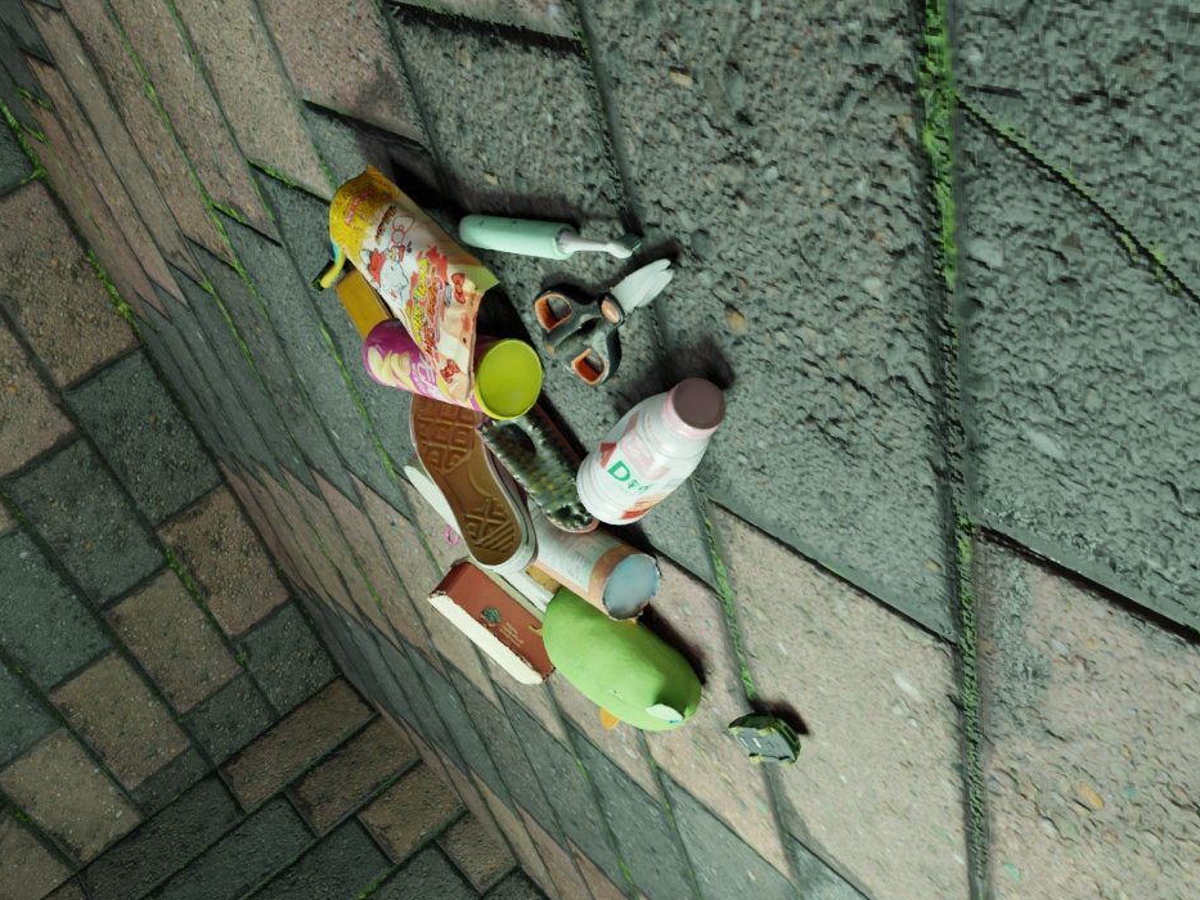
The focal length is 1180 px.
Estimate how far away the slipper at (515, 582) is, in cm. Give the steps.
Opposite edges: (403, 471), (550, 601)
Physical span across the line of sight ≈ 22.6 cm
Span in pixels = √((550 − 403)² + (601 − 471)²) = 196 px
Depth = focal length × physical span / span in pixels = 1180 × 22.6 / 196 = 136.1 cm
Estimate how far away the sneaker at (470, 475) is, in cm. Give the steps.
Opposite edges: (414, 397), (508, 574)
Physical span across the line of sight ≈ 19.9 cm
Span in pixels = √((508 − 414)² + (574 − 397)²) = 200 px
Depth = focal length × physical span / span in pixels = 1180 × 19.9 / 200 = 117.4 cm
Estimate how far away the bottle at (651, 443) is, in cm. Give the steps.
Opposite edges: (590, 512), (716, 385)
Physical span across the line of sight ≈ 13.5 cm
Span in pixels = √((716 − 590)² + (512 − 385)²) = 179 px
Depth = focal length × physical span / span in pixels = 1180 × 13.5 / 179 = 89.0 cm
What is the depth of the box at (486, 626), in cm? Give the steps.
Opposite edges: (445, 573), (553, 669)
Physical span across the line of sight ≈ 17.4 cm
Span in pixels = √((553 − 445)² + (669 − 573)²) = 144 px
Depth = focal length × physical span / span in pixels = 1180 × 17.4 / 144 = 142.6 cm
